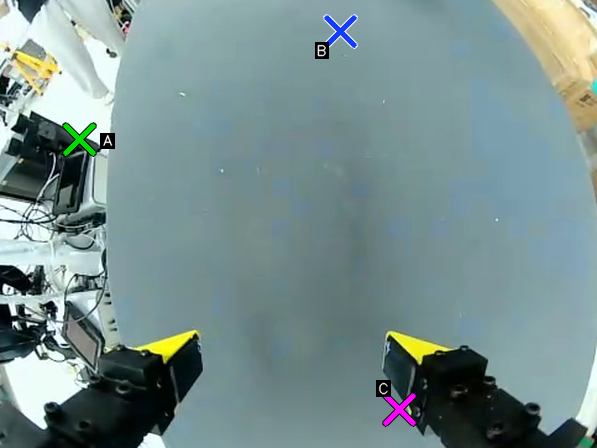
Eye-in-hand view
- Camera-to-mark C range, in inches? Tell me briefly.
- Its depth is about 8.0 inches.
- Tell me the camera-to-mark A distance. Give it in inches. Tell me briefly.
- Close to 38.8 inches.
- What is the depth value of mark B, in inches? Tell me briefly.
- Somewhere near 10.0 inches.
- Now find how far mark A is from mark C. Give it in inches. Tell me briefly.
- About 65.0 inches apart.
